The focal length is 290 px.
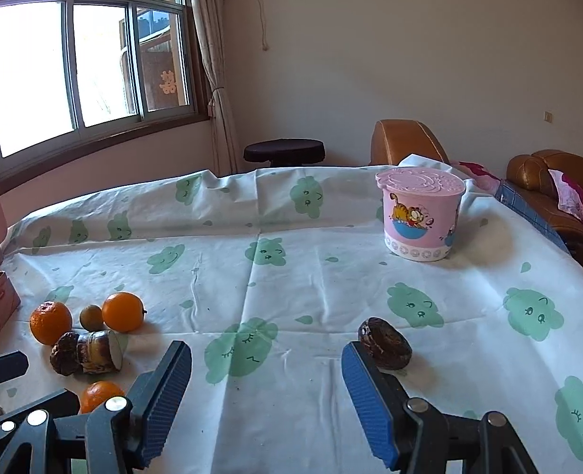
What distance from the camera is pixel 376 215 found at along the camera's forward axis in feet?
1.28

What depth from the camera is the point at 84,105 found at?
1.23 metres

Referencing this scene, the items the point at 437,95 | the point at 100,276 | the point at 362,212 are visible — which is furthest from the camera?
the point at 437,95

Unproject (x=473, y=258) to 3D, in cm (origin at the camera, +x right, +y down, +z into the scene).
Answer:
(20.7, 1.8, 28.2)

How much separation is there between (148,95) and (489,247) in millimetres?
2156

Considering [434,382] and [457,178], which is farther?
[457,178]

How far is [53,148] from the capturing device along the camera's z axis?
3.474 feet

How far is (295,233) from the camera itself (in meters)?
0.37

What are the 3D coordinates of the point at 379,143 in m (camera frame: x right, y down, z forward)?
(0.462, -0.493, 1.428)

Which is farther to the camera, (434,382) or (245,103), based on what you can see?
(245,103)

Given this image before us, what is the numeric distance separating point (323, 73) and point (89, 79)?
175.6cm

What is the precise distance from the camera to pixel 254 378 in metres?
0.18

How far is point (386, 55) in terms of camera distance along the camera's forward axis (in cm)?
194.8

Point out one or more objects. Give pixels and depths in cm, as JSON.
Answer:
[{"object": "pink cartoon cup", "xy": [420, 218], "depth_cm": 28.1}, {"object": "dark wrinkled fruit", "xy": [384, 341], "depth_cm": 17.6}]

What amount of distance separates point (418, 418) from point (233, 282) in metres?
0.23

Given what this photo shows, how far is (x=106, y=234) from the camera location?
15.63 inches

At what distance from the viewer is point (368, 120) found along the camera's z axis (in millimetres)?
2241

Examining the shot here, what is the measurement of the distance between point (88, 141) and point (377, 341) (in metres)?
1.72
